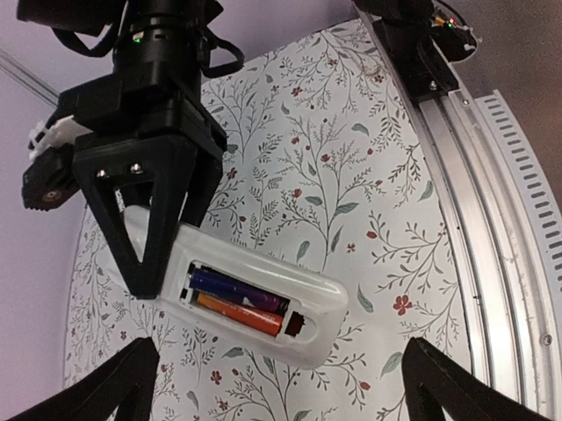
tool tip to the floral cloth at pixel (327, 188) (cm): 27
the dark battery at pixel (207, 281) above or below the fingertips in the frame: above
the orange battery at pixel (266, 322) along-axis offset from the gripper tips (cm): 4
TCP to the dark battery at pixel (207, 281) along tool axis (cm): 4
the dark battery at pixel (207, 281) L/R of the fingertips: left
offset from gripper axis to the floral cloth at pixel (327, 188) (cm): right by 6; down by 4
